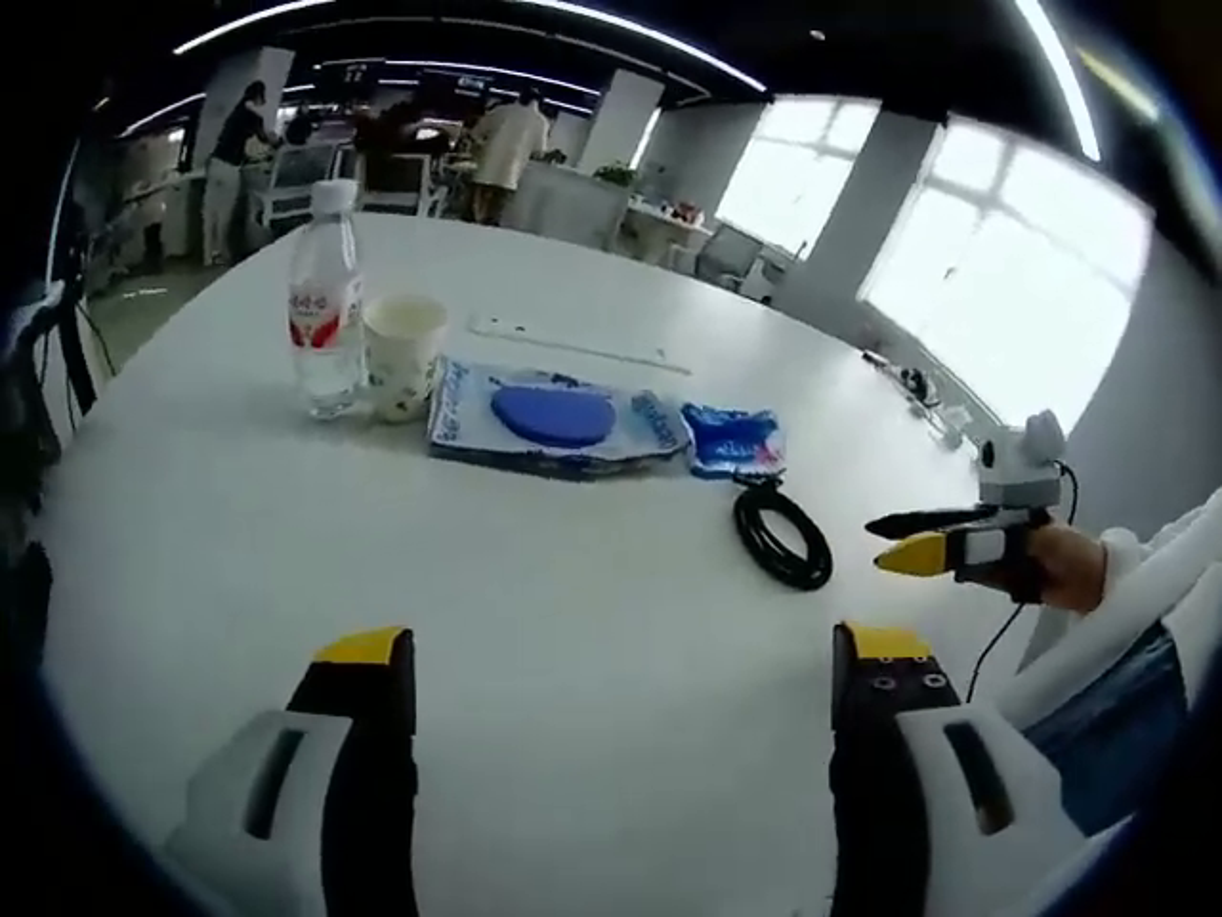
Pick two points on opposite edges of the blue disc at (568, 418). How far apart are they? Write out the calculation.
Physical span ≈ 10.3 cm
Edge pixels: (494, 412), (614, 423)
Apparent span = √((614 − 494)² + (423 − 412)²) = 121 px
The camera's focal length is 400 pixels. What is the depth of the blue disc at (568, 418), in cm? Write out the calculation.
Distance from the camera = focal length × physical span / apparent span = 400 × 10.3 / 121 = 34.0 cm
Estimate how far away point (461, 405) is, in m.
0.302
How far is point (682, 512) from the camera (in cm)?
31.8
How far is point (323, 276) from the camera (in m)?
0.183
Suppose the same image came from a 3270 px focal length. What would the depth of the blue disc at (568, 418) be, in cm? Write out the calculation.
Distance from the camera = focal length × physical span / apparent span = 3270 × 10.3 / 121 = 278.4 cm
